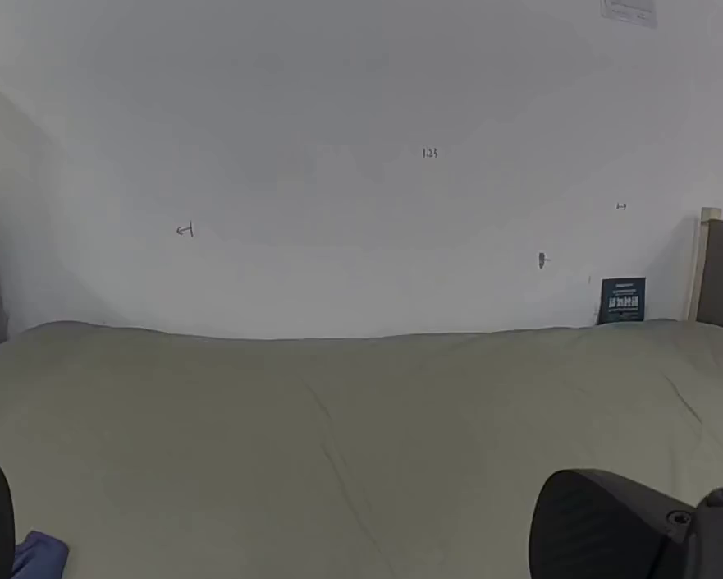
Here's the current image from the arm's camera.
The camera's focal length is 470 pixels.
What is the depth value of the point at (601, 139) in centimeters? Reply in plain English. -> From where the picture was taken, the point at (601, 139) is about 119.6 cm away.
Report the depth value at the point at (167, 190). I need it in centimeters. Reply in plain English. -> The distance from the camera to the point at (167, 190) is 110.9 cm.
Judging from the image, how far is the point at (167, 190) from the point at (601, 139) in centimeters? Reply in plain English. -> The distance of the point at (167, 190) from the point at (601, 139) is about 121.7 cm.
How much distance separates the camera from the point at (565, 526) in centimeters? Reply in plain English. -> The z-distance from the camera to the point at (565, 526) is 8.0 cm.
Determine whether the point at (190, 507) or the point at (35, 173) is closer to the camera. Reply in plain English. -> Between the point at (35, 173) and the point at (190, 507), the nearer to the camera turns out to be the point at (190, 507).
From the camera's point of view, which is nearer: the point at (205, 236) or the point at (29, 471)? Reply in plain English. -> In this photo, of the point at (205, 236) and the point at (29, 471), the one closer to the camera is the point at (29, 471).
